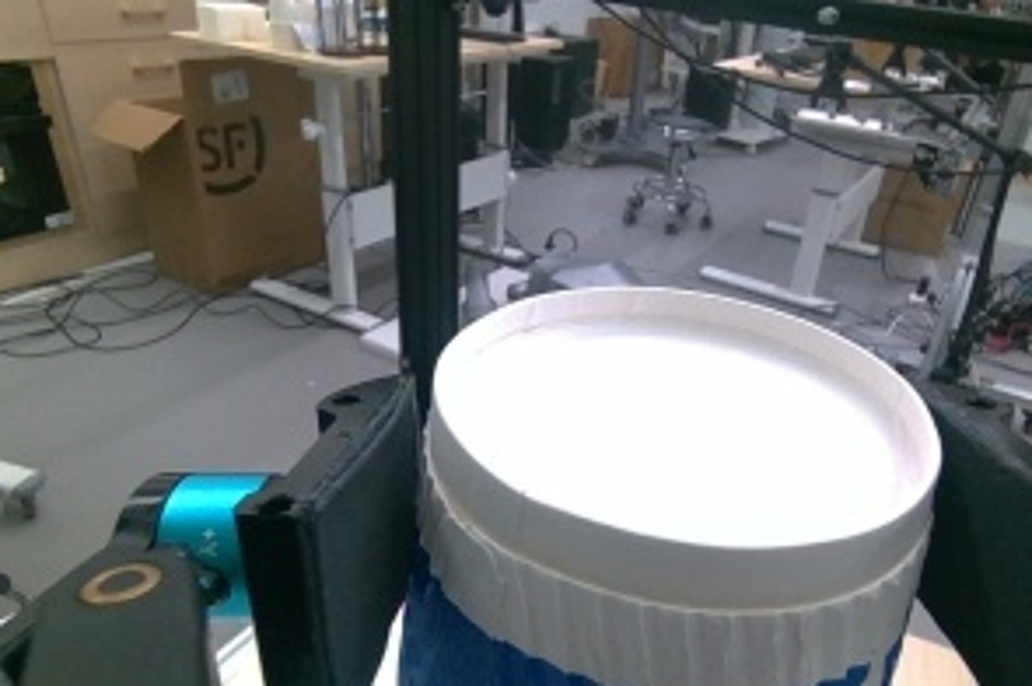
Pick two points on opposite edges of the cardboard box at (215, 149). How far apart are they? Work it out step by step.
Real size ≈ 60.3 cm
Opposite edges: (188, 65), (257, 274)
Apparent size = √((257 - 188)² + (274 - 65)²) = 220 px
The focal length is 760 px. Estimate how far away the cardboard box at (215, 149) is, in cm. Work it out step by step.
Depth = focal length × real size / apparent size = 760 × 60.3 / 220 = 208.3 cm
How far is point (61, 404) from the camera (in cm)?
173.9
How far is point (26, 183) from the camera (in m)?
2.119
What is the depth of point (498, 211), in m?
2.654
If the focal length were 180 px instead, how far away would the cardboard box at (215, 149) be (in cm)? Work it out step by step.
Depth = focal length × real size / apparent size = 180 × 60.3 / 220 = 49.3 cm
